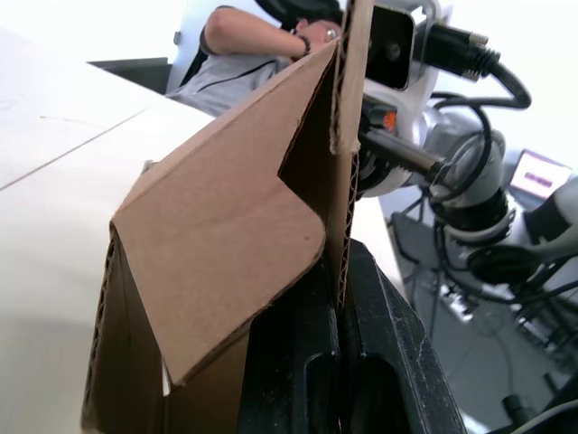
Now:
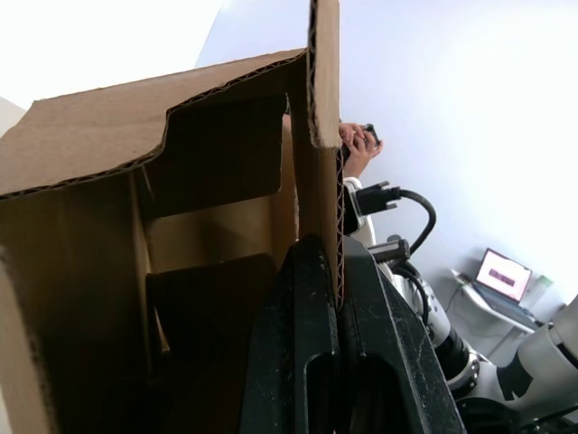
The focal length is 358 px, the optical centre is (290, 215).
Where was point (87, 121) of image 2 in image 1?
moved
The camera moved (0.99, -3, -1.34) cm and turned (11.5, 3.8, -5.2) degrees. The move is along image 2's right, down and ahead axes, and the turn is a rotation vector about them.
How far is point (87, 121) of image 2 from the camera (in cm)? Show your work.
Match in image 1: it moved, so can't triangulate
Estimated depth ≈ 7.4 cm
